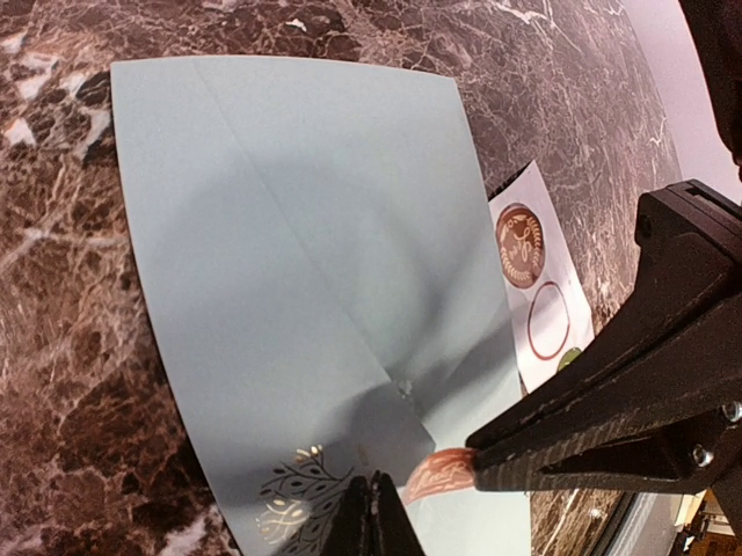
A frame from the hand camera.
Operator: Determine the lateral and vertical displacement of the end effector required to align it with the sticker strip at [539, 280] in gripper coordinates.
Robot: right: 70 millimeters and up: 25 millimeters
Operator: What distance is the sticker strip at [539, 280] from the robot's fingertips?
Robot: ~107 millimeters
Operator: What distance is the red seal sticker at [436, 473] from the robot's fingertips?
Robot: ~21 millimeters
